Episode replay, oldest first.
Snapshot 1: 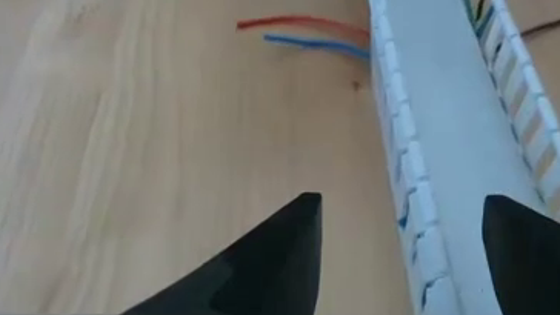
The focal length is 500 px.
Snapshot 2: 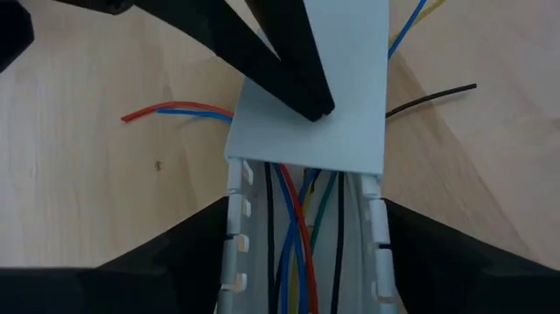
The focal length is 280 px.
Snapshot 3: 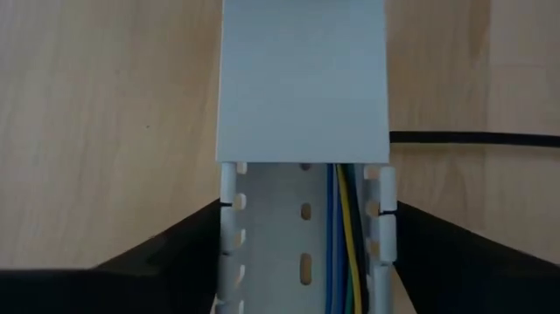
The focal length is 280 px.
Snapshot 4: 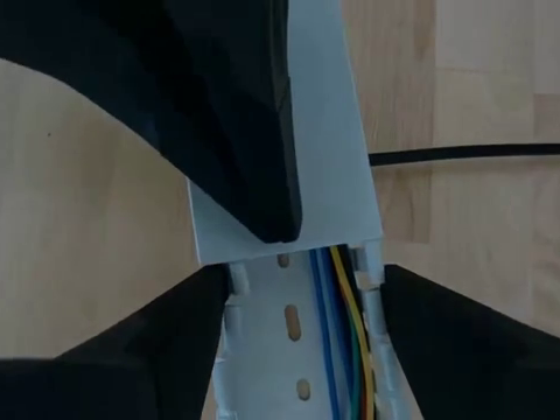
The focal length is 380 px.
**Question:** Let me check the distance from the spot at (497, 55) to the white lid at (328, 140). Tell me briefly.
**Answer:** Somewhere around 114 millimeters.

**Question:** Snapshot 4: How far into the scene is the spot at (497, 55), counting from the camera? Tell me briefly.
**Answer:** Roughly 165 millimeters.

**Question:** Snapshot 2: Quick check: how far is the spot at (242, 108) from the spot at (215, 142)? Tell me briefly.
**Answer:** Around 55 millimeters.

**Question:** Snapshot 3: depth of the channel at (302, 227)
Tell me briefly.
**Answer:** Its depth is about 114 millimeters.

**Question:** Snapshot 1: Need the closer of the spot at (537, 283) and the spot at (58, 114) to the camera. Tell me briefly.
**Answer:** The spot at (537, 283), I think.

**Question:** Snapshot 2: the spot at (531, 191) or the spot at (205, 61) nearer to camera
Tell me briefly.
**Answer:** The spot at (531, 191), I think.

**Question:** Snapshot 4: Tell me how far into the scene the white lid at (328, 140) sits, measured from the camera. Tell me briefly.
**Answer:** It's 102 millimeters away.

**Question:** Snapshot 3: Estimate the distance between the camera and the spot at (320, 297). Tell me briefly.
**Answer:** Looks like 111 millimeters.

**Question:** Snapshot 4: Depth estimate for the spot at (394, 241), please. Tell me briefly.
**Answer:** I'd say 151 millimeters.

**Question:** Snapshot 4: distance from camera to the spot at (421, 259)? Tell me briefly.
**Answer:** The depth is 151 millimeters.

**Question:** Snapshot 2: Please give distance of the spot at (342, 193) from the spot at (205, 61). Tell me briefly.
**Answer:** My estimate is 115 millimeters.

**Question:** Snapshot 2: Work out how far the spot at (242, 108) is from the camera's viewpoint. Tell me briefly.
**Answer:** The depth is 102 millimeters.

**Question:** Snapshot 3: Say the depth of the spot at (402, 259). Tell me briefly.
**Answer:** Roughly 89 millimeters.

